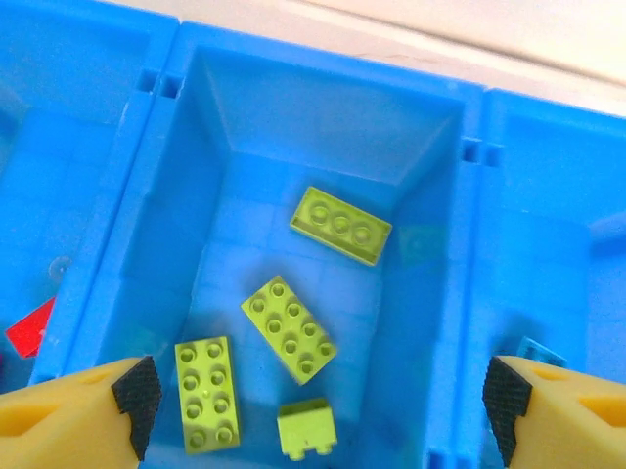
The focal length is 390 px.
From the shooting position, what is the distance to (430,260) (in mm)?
186

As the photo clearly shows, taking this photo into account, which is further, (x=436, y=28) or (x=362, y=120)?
(x=436, y=28)

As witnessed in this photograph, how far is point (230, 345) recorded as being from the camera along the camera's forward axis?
0.831 feet

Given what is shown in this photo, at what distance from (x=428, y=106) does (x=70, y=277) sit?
0.179 meters

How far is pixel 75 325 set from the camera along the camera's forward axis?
0.149 m

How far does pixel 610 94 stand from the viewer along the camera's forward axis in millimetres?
335

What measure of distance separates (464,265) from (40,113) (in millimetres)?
305

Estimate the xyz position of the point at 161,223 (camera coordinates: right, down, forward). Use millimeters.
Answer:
(-73, -5, 184)

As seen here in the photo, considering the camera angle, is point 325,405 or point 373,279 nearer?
point 325,405

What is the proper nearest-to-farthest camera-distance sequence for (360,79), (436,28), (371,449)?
(360,79), (371,449), (436,28)

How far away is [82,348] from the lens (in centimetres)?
14.7

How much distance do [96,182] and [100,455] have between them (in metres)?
0.244

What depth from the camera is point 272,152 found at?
275 mm

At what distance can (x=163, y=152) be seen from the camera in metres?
0.170

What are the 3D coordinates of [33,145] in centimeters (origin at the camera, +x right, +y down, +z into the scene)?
(-20.1, -6.4, 27.4)

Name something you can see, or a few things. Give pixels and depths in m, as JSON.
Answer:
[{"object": "red lego", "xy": [29, 327], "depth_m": 0.217}]

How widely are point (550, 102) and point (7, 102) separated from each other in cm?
33.4

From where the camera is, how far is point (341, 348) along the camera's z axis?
259 millimetres
